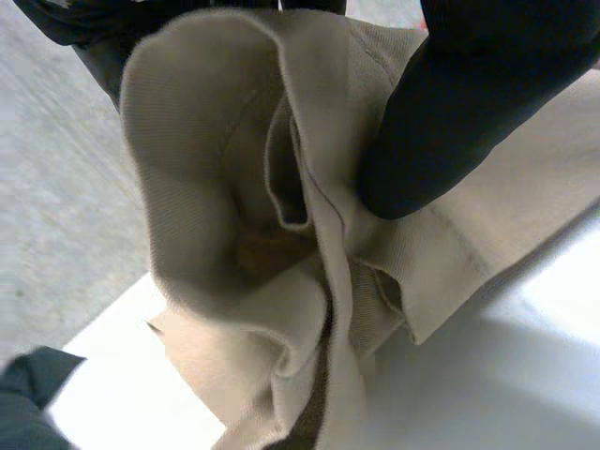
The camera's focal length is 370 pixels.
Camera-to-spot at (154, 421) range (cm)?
22.1 cm.
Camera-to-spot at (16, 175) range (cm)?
50.8 cm.
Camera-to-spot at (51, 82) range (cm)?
52.5 cm.
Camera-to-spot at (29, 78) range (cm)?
51.3 cm.
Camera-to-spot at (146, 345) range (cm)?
32.8 cm.
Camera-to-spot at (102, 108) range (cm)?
55.8 cm.
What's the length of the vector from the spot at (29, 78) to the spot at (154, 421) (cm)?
52.7 cm.
